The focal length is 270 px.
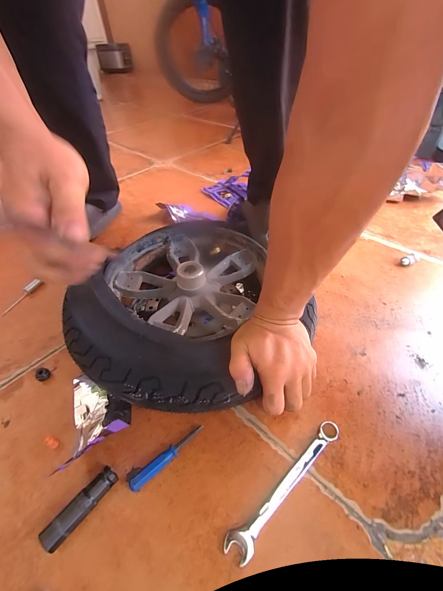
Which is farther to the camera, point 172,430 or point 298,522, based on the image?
point 172,430

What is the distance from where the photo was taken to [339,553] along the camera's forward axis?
25.5cm

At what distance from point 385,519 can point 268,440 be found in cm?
13.0

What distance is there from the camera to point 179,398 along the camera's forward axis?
296 mm

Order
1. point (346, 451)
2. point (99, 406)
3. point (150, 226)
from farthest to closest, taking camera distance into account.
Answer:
point (150, 226)
point (99, 406)
point (346, 451)

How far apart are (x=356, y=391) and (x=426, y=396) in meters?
0.09

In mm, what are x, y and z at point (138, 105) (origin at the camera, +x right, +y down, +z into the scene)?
(-656, -1497, 2124)

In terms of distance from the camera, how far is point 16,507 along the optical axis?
28.5cm

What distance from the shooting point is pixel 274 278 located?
27.0cm

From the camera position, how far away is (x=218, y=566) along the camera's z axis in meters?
0.25

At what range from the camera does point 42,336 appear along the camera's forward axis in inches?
17.71

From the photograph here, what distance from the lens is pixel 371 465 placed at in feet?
0.99

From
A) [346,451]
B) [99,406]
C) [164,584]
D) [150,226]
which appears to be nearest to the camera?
[164,584]

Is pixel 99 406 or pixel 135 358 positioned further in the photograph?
pixel 99 406

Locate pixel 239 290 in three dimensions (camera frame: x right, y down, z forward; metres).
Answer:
(0.034, -0.010, 0.510)

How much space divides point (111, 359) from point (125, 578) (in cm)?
19.8

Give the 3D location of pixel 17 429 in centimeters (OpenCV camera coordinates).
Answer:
(-26.0, 17.0, 34.3)

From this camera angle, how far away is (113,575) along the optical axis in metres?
0.25

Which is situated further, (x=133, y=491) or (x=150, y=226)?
(x=150, y=226)

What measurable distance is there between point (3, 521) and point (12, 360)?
0.710 ft

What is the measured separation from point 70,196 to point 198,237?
0.32 metres

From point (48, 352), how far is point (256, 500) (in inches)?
14.24

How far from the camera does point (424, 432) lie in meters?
0.32
